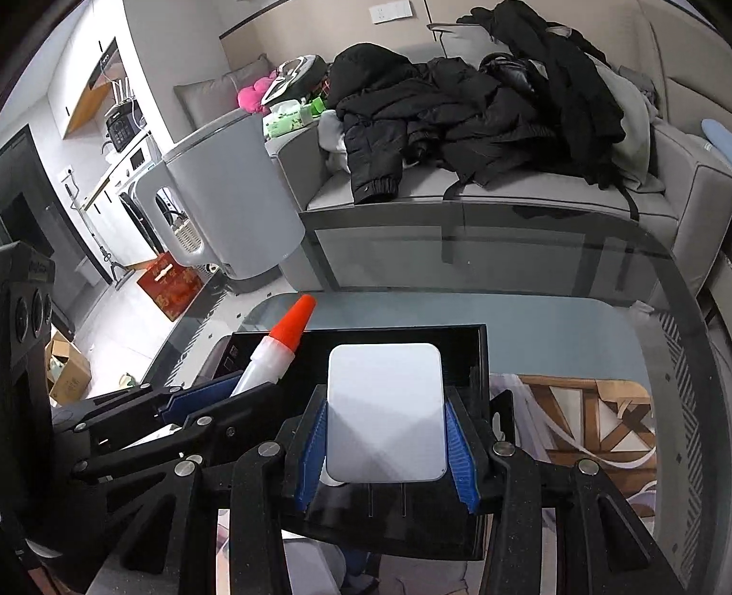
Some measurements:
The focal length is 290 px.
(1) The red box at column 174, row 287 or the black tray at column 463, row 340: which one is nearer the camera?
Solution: Comparing the red box at column 174, row 287 and the black tray at column 463, row 340, the smaller distance from the camera belongs to the black tray.
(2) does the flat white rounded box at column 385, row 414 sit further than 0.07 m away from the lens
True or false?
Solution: true
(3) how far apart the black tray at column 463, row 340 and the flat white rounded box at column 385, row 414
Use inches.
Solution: Taking depth into account, the black tray at column 463, row 340 and the flat white rounded box at column 385, row 414 are 2.9 in apart.
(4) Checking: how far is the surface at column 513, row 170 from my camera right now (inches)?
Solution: Seen from the camera, the surface at column 513, row 170 lies at a depth of 22.7 in.
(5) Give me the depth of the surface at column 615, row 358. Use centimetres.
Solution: The surface at column 615, row 358 is at a depth of 22.9 cm.
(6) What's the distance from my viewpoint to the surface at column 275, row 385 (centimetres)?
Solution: The surface at column 275, row 385 has a depth from the camera of 13.9 cm.
